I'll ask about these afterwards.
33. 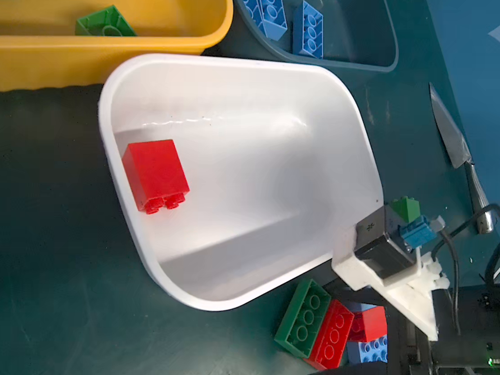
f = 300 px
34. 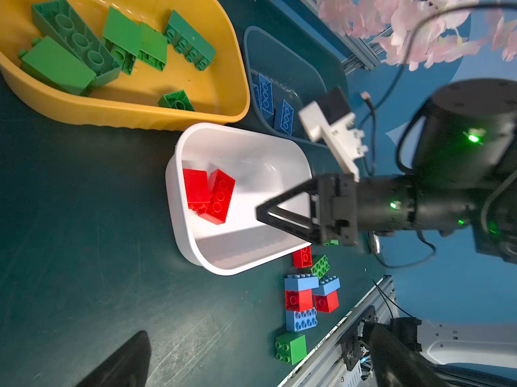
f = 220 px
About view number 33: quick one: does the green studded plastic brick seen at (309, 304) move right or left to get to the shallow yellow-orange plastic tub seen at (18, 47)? Left
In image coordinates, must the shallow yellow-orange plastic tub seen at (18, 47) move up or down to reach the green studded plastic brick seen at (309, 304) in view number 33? Down
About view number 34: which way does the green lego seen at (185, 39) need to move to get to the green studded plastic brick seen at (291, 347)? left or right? Right
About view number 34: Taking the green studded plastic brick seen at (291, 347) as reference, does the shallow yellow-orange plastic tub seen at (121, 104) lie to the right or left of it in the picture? Left
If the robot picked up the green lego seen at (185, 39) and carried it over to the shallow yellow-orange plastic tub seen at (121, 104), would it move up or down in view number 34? Down
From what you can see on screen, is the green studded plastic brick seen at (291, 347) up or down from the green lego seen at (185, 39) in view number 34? Down
